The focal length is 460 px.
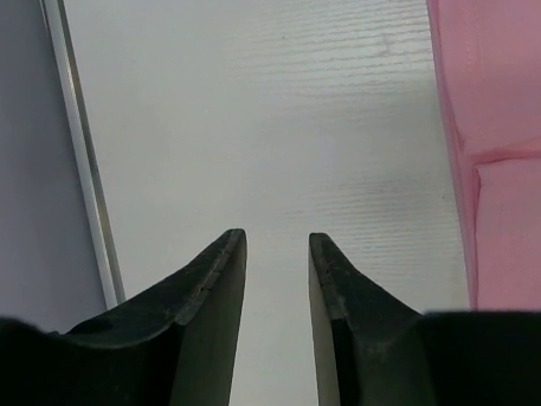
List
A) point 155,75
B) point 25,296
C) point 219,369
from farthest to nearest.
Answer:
point 25,296 > point 155,75 > point 219,369

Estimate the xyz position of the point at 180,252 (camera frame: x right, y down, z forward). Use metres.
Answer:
(-0.061, 0.034, 0.321)

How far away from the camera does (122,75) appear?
0.985 feet

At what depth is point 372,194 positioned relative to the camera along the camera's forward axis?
0.268 meters

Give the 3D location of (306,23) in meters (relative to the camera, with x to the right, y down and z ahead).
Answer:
(0.020, -0.101, 0.255)

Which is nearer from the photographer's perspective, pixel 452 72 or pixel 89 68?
pixel 452 72

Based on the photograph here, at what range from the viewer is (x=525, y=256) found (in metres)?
0.249

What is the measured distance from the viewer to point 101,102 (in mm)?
311

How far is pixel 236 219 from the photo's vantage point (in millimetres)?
301

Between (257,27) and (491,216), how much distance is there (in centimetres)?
17.0

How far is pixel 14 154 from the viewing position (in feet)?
1.040

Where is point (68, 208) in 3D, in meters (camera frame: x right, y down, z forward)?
(-0.151, 0.004, 0.353)

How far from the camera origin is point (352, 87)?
0.840 ft

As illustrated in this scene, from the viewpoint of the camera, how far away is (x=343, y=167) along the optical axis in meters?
0.269

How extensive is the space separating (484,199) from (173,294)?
8.13 inches

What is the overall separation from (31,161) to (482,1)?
301 mm

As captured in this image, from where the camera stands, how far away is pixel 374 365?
0.151ft

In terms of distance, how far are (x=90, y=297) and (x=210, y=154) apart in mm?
166

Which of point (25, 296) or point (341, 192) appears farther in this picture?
point (25, 296)

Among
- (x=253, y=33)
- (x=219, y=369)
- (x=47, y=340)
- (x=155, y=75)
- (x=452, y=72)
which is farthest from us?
(x=155, y=75)

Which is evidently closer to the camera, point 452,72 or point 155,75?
point 452,72

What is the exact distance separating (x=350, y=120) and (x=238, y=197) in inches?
3.40

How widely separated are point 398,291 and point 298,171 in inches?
3.72
